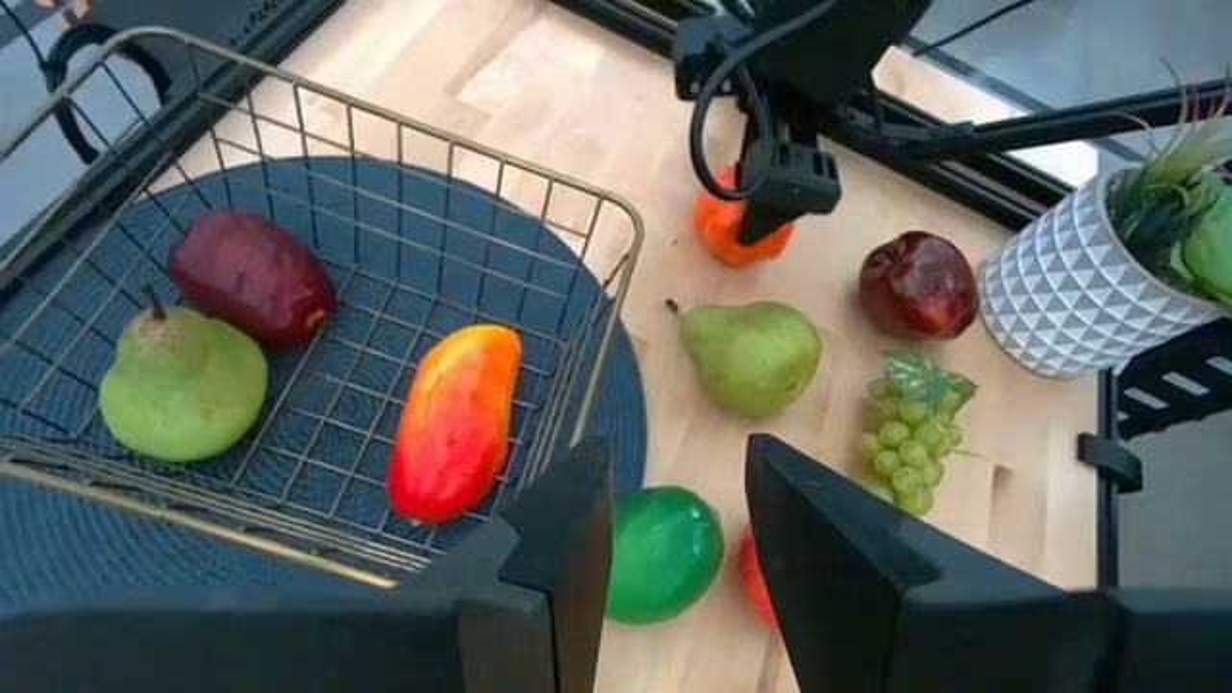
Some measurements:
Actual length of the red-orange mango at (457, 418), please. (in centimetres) 11.1cm, roughly.
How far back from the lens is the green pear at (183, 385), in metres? Its depth is about 0.300m.
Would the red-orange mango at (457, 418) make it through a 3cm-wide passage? no
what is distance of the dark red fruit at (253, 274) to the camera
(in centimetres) The depth is 34.1cm.
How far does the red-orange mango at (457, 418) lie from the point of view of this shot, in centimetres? I'd estimate 33.3cm.
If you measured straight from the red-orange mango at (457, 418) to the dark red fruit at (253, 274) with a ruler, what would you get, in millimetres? Estimated: 140mm.
